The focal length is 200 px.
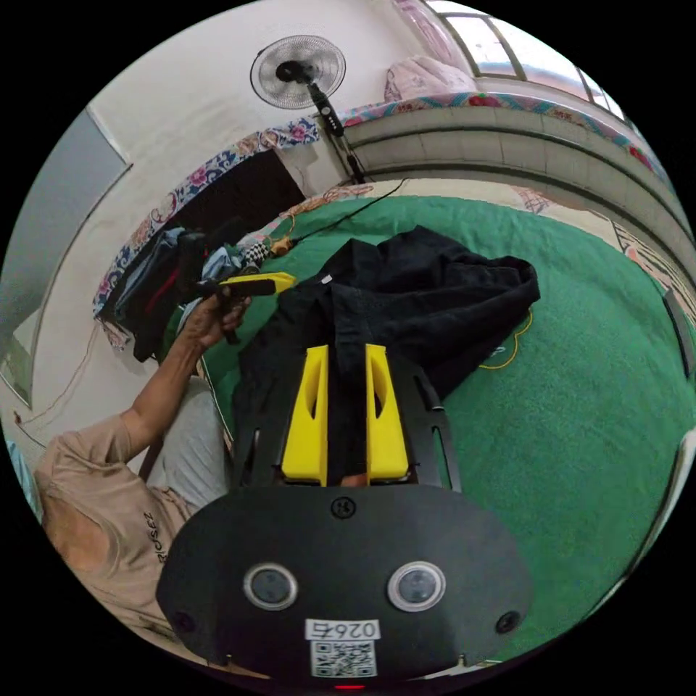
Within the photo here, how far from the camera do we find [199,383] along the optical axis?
16.72 inches

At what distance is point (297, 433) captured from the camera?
0.070m

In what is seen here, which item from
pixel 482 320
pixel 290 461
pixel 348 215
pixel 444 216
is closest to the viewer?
pixel 290 461

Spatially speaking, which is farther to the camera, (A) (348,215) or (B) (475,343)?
(A) (348,215)

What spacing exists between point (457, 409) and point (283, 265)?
613mm

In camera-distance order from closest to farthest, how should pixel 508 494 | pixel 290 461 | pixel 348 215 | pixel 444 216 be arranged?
1. pixel 290 461
2. pixel 508 494
3. pixel 444 216
4. pixel 348 215

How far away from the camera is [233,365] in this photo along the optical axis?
0.429 m

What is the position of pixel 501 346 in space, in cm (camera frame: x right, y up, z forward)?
(19.1, 0.7, 21.5)

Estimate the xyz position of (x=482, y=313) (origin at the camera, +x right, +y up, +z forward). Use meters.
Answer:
(0.157, 0.046, 0.208)

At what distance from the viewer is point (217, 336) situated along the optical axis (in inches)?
11.92

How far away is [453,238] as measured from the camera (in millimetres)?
347

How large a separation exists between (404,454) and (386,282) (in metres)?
0.306

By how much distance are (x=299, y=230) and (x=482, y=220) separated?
0.650 metres

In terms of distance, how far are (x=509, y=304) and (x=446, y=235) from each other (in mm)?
239

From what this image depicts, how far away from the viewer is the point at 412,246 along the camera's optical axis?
1.133 feet

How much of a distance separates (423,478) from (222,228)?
0.874m

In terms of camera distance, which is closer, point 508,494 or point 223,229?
point 508,494

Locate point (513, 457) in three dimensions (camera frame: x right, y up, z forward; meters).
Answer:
(0.170, -0.109, 0.152)

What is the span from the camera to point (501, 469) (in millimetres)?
153

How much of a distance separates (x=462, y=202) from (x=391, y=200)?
0.744 ft

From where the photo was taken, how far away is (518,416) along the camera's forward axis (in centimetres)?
16.9

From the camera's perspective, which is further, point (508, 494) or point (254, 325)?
point (254, 325)

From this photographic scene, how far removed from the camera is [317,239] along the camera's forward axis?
59.5 centimetres
